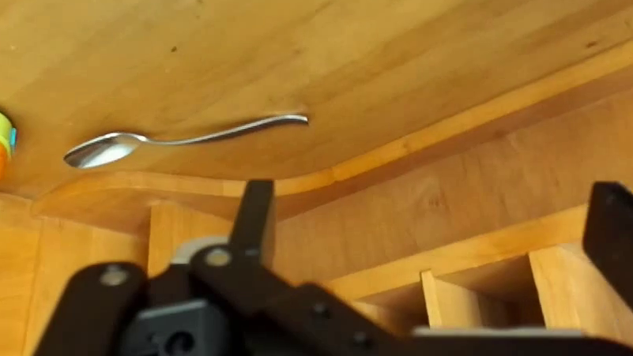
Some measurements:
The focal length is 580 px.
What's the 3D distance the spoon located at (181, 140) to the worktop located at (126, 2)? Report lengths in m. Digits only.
0.174
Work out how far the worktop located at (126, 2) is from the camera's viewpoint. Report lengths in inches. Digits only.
14.1
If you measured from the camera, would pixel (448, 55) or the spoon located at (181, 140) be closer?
pixel (448, 55)
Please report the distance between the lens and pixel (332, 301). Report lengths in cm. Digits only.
9.6
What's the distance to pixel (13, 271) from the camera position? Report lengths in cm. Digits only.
57.6
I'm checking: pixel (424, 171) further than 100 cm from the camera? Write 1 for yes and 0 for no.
0
